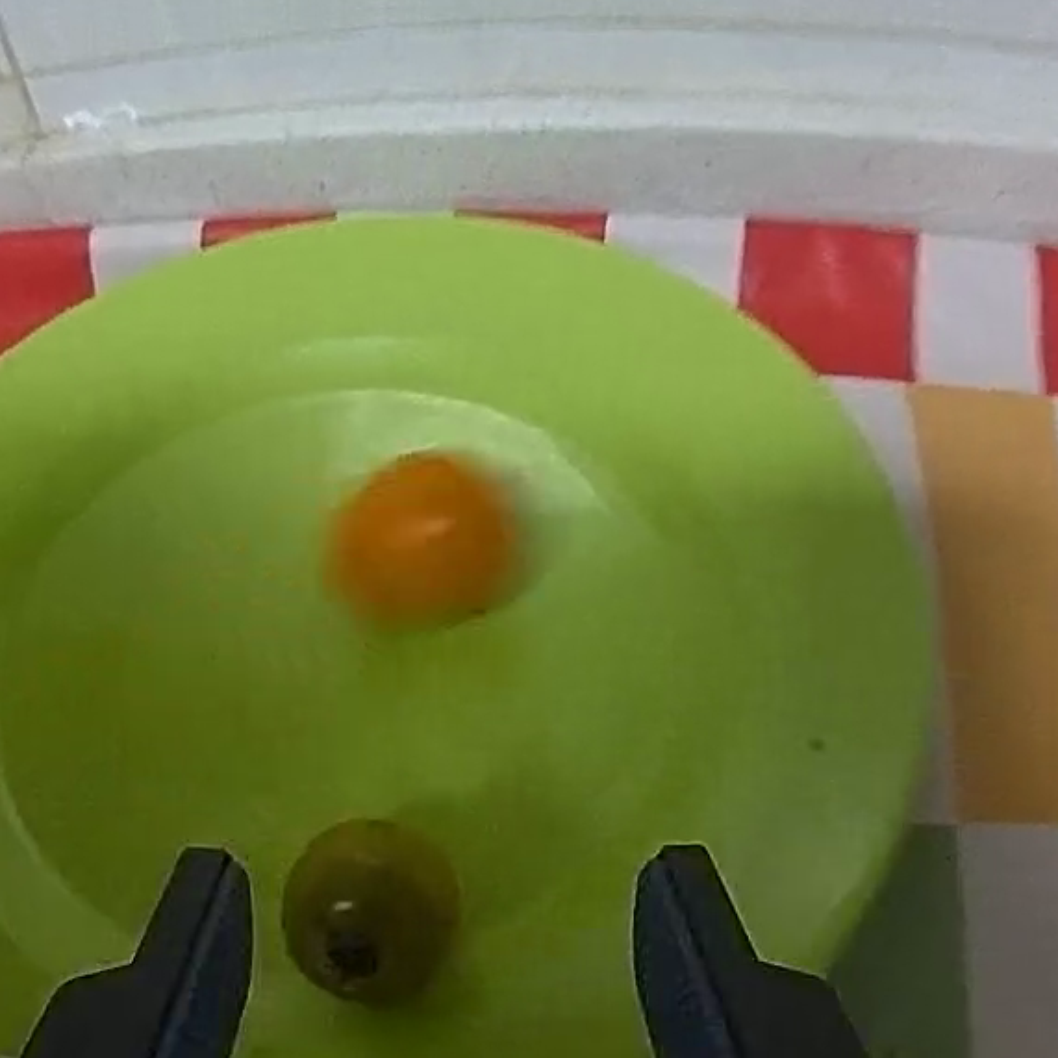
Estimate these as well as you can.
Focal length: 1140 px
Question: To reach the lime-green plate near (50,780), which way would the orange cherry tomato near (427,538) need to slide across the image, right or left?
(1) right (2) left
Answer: (2) left

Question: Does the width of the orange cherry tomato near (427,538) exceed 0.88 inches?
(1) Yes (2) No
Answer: (1) Yes

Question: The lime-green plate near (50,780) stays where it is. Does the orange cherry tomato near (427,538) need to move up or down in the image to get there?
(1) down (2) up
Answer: (1) down

